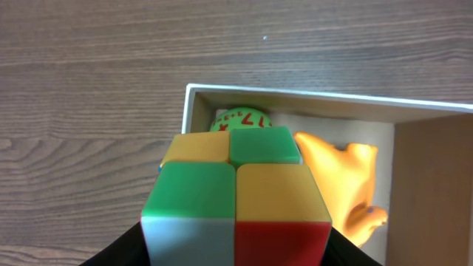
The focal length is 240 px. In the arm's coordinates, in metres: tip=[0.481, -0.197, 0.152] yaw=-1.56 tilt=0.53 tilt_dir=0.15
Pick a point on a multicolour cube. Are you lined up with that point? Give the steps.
Multicolour cube: pixel (235, 213)
Going straight down, the gripper lands at: (235, 218)
Offset right in the picture ~ 0.002 m
Offset up in the picture ~ 0.010 m
Picture right, in the arm's axes = (cos(yaw), sin(yaw)) = (cos(-1.56), sin(-1.56)) = (0.011, -1.000)
Picture up, in the arm's axes = (-sin(yaw), cos(yaw)) = (1.000, 0.011)
Move = offset right * picture right + offset up * picture up = 0.002 * (0.011, -1.000) + 0.010 * (1.000, 0.011) = (0.010, -0.002) m
New position = tip + move = (0.481, -0.197) + (0.010, -0.002) = (0.491, -0.199) m
Distance to move = sqrt(0.010**2 + (-0.002)**2) = 0.010 m
Lined up (within 0.02 m)? 0.010 < 0.02, so yes
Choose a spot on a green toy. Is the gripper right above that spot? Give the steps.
Green toy: pixel (242, 117)
Going straight down, the gripper lands at: (235, 218)
Offset right in the picture ~ -0.003 m
Offset up in the picture ~ 0.053 m
Picture right, in the arm's axes = (cos(yaw), sin(yaw)) = (cos(-1.56), sin(-1.56)) = (0.011, -1.000)
Picture up, in the arm's axes = (-sin(yaw), cos(yaw)) = (1.000, 0.011)
Move = offset right * picture right + offset up * picture up = -0.003 * (0.011, -1.000) + 0.053 * (1.000, 0.011) = (0.053, 0.004) m
New position = tip + move = (0.481, -0.197) + (0.053, 0.004) = (0.534, -0.193) m
Distance to move = sqrt(0.053**2 + 0.004**2) = 0.053 m
Lined up (within 0.02 m)? 0.053 >= 0.02, so no
